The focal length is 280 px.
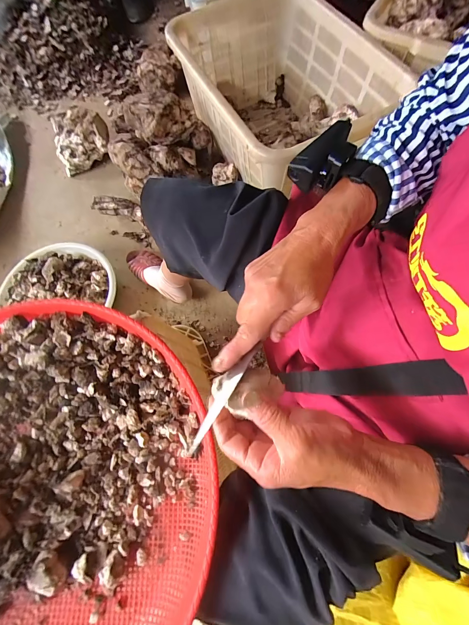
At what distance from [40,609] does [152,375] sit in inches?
12.23

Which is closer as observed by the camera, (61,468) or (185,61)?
(61,468)

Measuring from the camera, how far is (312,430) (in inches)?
8.44

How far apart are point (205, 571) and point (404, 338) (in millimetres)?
319

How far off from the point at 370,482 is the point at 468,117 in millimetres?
308

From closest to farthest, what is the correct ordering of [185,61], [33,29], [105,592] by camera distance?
[105,592], [185,61], [33,29]

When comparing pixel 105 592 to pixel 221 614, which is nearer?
pixel 221 614

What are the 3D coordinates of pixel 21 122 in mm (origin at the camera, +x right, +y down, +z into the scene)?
(-859, -768, 1109)

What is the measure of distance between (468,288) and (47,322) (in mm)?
515

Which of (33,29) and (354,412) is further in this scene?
(33,29)

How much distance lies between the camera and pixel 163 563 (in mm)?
352

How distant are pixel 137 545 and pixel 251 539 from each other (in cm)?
15.9

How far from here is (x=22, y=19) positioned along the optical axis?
1.133 metres

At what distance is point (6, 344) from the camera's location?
0.421m

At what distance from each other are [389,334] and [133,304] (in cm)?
70.2

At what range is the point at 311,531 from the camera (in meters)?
0.278

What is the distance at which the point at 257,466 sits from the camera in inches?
8.72

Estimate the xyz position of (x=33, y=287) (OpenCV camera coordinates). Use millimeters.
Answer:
(-530, -65, 727)

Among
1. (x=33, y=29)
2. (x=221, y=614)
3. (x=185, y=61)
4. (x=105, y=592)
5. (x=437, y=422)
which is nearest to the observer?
(x=437, y=422)

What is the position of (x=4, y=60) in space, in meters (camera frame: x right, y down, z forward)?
(-0.970, -1.061, 1.159)

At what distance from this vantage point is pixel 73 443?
1.318 feet

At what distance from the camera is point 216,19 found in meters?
0.824

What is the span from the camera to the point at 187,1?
87.7 centimetres
